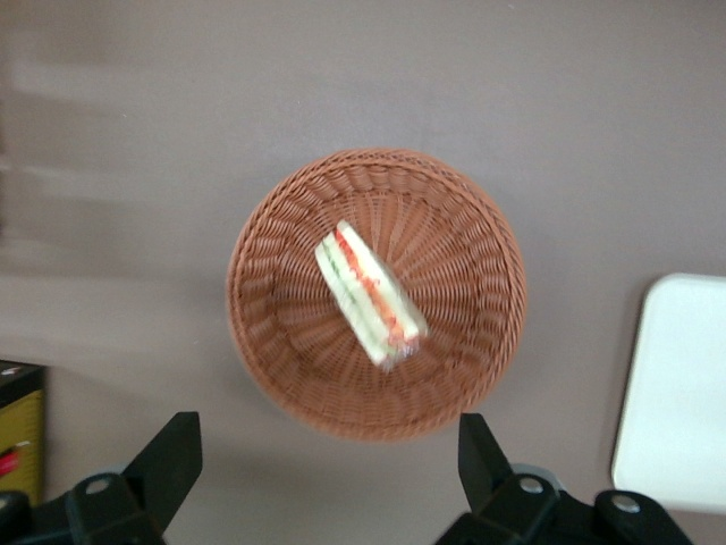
1. What is the Euclidean distance between the sandwich at [369, 295] and the surface at [288, 434], in mm?
229
2. What's the distance from my viewpoint to the surface at [288, 434], in mm?
512
3. what is distance of the surface at [98, 28] to the camera
Give it in mm.
451
4. Does the sandwich at [369, 295] sit beyond the 890 mm mark from the camera?
no
5. Estimate depth: the surface at [678, 87]. Give it in mm.
449
